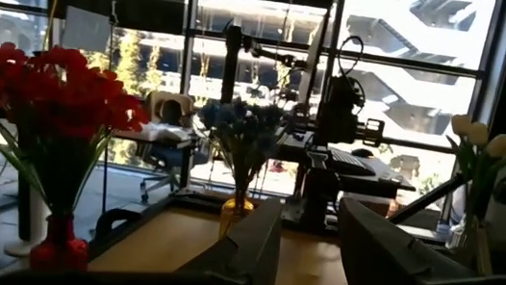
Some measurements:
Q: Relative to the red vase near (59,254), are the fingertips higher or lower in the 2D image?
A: The fingertips are higher in the 2D image.
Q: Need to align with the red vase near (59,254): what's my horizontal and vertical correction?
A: For the TCP to aim directly at the red vase near (59,254), the required in-plane correction is 28.8 centimetres left and 19.0 centimetres down.
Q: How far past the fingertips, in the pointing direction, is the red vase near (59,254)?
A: Measured along the approach axis, the fingertips are short of the red vase near (59,254) by 22.0 centimetres.
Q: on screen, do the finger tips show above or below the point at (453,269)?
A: The finger tips appear above the point at (453,269) in the image.
